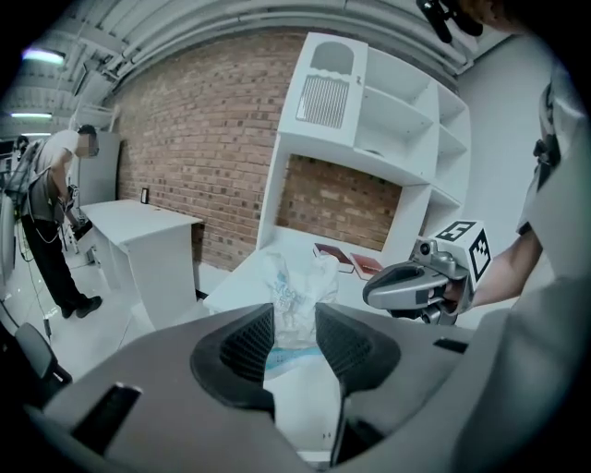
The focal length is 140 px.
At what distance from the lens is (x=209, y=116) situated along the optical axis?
2.438 ft

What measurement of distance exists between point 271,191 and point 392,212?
774 millimetres

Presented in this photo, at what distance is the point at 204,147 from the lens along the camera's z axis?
811mm

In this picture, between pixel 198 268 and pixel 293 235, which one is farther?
pixel 198 268

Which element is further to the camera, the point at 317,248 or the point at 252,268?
the point at 317,248

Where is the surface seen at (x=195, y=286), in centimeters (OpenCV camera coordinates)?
(-94.8, 48.3, 111.6)

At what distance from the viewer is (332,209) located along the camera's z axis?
2.776ft

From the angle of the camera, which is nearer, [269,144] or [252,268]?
[252,268]

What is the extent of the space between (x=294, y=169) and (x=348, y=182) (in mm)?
342

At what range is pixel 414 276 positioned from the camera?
5.78 inches

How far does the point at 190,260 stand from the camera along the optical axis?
2.976 feet

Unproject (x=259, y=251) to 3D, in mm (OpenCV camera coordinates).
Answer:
(-162, 72, 623)

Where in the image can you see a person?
[52,216]

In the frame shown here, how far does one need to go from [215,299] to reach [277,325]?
11.12 inches

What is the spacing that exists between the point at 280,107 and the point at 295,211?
692 mm

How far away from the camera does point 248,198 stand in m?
0.89

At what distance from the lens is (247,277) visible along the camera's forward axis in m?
0.42

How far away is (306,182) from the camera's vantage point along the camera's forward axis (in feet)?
2.69
